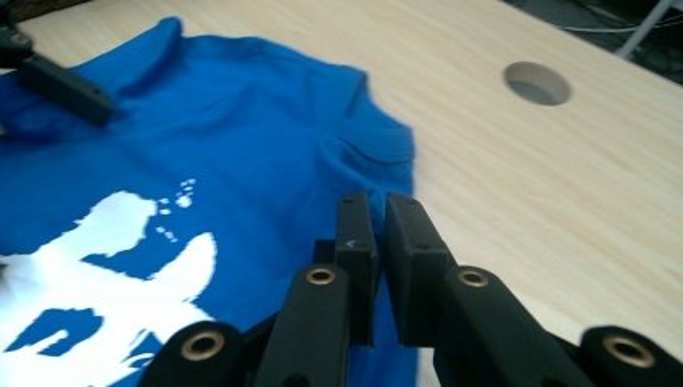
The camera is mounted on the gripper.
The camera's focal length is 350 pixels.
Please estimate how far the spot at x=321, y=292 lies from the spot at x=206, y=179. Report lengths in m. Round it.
Roughly 0.14 metres in a straight line.

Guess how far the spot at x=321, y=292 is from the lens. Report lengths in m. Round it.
0.07 metres, roughly.

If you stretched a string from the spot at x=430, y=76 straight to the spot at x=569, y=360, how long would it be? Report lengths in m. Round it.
Around 0.23 metres.

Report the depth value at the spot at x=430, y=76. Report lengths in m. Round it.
Maybe 0.25 metres.

